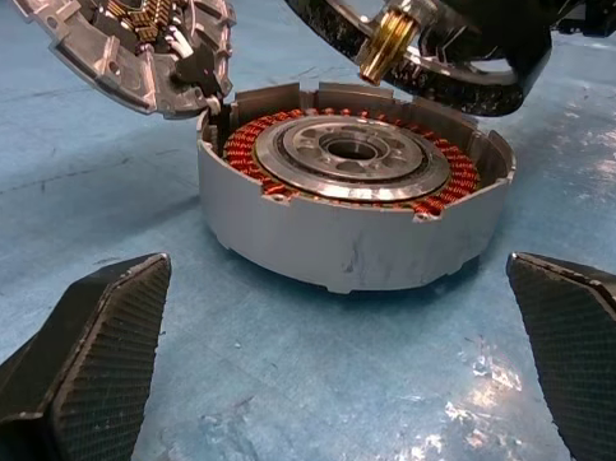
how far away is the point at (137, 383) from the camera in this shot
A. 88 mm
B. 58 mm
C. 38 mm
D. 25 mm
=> A
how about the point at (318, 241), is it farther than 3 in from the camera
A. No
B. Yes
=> B
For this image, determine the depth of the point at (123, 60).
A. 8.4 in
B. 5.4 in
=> B
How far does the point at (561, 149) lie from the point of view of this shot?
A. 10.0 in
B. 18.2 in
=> A
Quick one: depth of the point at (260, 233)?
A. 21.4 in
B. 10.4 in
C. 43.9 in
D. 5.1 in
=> D
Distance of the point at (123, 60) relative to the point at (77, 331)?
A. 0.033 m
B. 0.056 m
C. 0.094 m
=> C
